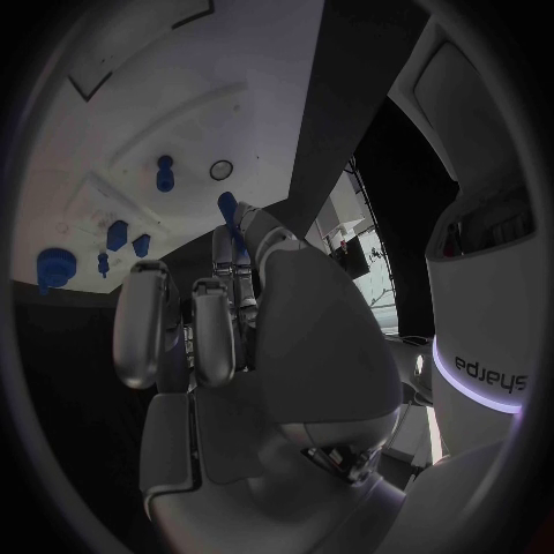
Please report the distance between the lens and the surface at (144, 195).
Approx. 10.5 centimeters.
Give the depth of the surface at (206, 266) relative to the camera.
Approx. 35.5 centimeters.
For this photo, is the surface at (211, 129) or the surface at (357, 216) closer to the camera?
The surface at (211, 129).
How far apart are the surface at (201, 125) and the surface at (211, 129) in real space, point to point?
Approx. 0.9 centimeters.
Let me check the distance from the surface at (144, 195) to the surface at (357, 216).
Approx. 186.0 centimeters.
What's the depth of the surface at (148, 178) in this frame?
Approx. 9.3 centimeters.
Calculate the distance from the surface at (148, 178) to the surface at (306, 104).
Approx. 14.1 centimeters.
